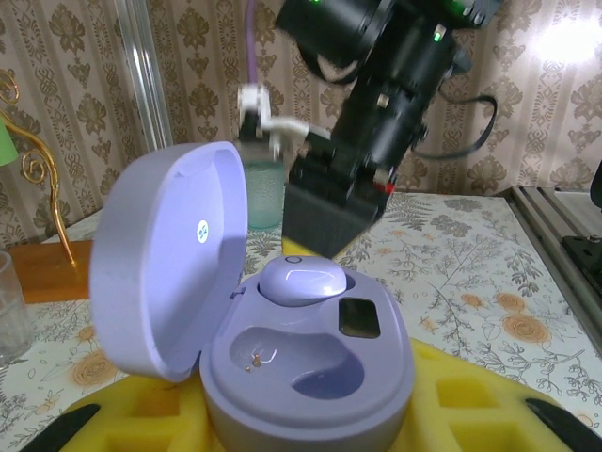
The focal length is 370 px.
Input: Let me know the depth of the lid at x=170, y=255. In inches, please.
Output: ~2.9 inches.
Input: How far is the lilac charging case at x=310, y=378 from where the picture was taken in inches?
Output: ~2.6 inches.
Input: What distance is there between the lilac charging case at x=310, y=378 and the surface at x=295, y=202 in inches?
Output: ~6.8 inches.
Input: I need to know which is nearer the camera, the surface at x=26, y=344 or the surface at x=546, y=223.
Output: The surface at x=26, y=344.
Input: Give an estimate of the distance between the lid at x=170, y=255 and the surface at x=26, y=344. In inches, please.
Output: ~15.1 inches.
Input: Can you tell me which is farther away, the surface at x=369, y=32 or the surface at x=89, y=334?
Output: The surface at x=89, y=334.
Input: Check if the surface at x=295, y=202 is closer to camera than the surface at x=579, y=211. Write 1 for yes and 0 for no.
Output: 1
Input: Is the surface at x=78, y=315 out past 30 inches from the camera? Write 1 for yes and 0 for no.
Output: 0
